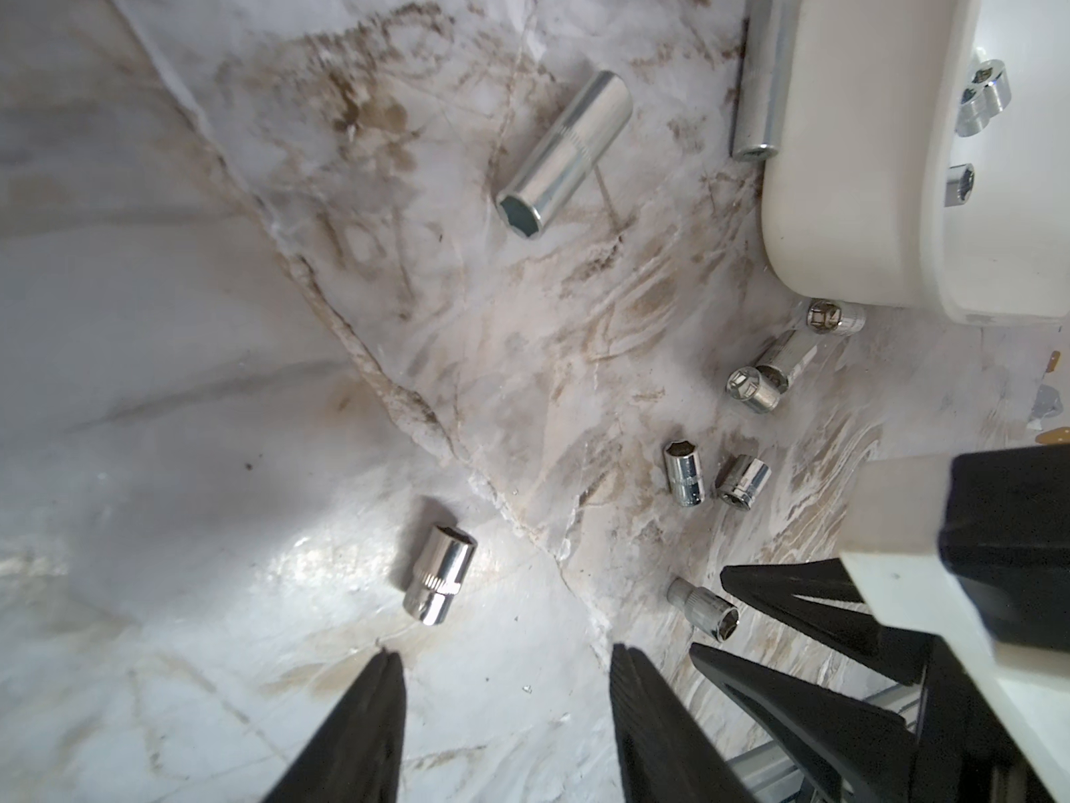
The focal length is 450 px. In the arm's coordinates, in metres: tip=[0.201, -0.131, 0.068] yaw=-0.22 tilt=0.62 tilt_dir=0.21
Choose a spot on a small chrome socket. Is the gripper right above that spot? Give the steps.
Small chrome socket: pixel (711, 614)
Going straight down, the gripper lands at: (427, 571)
Gap right in the picture ~ 0.124 m
Gap up in the picture ~ -0.052 m
Picture right, in the arm's axes = (cos(yaw), sin(yaw)) = (cos(-0.22), sin(-0.22)) = (0.976, -0.218)
Picture up, in the arm's axes = (-sin(yaw), cos(yaw)) = (0.218, 0.976)
Move = gap right * picture right + gap up * picture up = 0.124 * (0.976, -0.218) + (-0.052) * (0.218, 0.976) = (0.110, -0.078) m
Goal = tip + move = (0.201, -0.131) + (0.110, -0.078) = (0.311, -0.209) m
Distance to move = sqrt(0.110**2 + (-0.078)**2) = 0.135 m
Lined up (within 0.02 m)? 0.135 >= 0.02, so no
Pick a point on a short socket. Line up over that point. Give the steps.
Short socket: pixel (448, 550)
Going straight down, the gripper lands at: (427, 571)
Gap right in the picture ~ 0.006 m
Gap up in the picture ~ 0.005 m
Picture right, in the arm's axes = (cos(yaw), sin(yaw)) = (cos(-0.22), sin(-0.22)) = (0.976, -0.218)
Picture up, in the arm's axes = (-sin(yaw), cos(yaw)) = (0.218, 0.976)
Move = gap right * picture right + gap up * picture up = 0.006 * (0.976, -0.218) + 0.005 * (0.218, 0.976) = (0.007, 0.004) m
Goal = tip + move = (0.201, -0.131) + (0.007, 0.004) = (0.208, -0.127) m
Distance to move = sqrt(0.007**2 + 0.004**2) = 0.008 m
Lined up already (within 0.02 m)? 0.008 < 0.02, so yes
